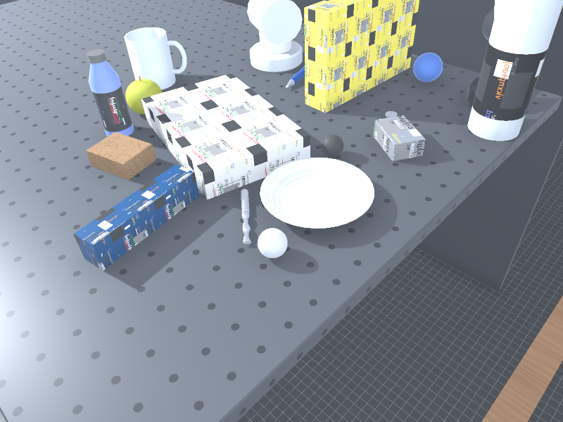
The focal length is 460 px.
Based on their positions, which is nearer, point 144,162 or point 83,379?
point 83,379

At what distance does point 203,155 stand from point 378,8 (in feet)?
1.481

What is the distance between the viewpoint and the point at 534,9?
659 mm

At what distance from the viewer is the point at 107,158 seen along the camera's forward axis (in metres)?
0.755

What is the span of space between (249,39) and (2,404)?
3.318 feet

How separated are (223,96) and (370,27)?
1.018 feet

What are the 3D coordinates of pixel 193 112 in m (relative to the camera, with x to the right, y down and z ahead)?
(-0.157, -0.176, 0.823)

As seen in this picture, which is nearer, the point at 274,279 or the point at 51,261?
the point at 274,279

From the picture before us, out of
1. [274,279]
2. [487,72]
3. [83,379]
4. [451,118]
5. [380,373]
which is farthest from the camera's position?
[380,373]

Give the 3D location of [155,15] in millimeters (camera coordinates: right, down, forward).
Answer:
(-386, -597, 1401)

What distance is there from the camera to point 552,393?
3.846ft

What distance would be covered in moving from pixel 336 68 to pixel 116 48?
2.165 ft

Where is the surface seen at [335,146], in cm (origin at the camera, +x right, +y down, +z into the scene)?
(8.9, -10.7, 75.9)

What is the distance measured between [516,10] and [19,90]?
1011 millimetres

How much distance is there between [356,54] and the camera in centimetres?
88.5

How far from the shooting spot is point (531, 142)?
43.90 inches

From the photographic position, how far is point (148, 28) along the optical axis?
1003mm

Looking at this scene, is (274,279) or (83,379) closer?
(83,379)

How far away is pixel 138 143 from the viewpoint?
2.571 ft

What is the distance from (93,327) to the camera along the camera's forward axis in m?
0.541

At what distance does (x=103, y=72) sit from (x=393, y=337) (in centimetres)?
101.9

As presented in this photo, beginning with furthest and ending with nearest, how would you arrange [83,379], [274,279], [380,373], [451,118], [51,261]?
[380,373]
[451,118]
[51,261]
[274,279]
[83,379]

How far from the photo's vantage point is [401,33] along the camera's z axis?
95.8 cm
